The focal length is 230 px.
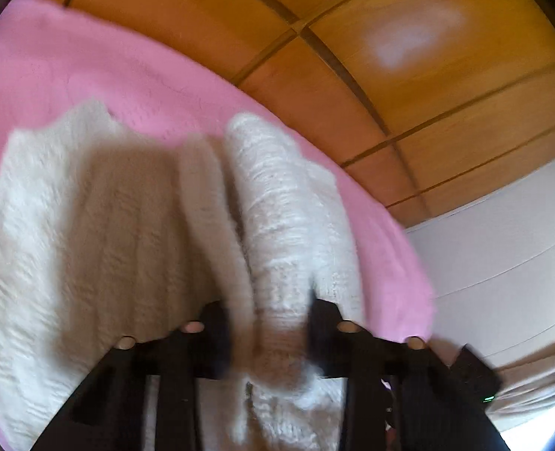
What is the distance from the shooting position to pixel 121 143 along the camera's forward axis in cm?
15.9

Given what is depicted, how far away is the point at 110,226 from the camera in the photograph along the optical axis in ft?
0.429

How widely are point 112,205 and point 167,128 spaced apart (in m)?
0.112

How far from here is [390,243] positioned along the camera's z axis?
0.701 metres

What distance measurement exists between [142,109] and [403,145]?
607 mm

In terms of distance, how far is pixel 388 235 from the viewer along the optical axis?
2.380 feet

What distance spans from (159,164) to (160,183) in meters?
0.022

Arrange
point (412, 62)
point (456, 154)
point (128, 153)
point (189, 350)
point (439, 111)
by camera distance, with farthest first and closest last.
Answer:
point (456, 154) > point (439, 111) > point (412, 62) > point (128, 153) > point (189, 350)

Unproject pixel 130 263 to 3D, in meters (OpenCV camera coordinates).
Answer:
(-0.096, 0.024, 0.127)

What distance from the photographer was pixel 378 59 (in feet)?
1.036

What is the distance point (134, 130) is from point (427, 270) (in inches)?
49.14

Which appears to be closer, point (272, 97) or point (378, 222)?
point (272, 97)

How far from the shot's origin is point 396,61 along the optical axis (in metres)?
0.313

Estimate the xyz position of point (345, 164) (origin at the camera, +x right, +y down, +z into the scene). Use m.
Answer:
(0.190, -0.170, 0.612)

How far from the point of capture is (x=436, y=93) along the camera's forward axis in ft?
1.201

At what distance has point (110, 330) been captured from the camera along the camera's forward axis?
0.104 meters

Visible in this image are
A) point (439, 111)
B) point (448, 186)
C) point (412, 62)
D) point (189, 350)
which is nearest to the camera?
point (189, 350)

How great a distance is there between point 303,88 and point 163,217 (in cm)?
37.2

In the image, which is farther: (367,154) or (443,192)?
(443,192)

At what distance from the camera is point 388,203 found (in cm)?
83.1

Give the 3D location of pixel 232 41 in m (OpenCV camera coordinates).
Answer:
(-0.070, -0.303, 0.286)

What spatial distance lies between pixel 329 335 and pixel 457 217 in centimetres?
123.0

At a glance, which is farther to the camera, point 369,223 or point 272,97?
point 369,223
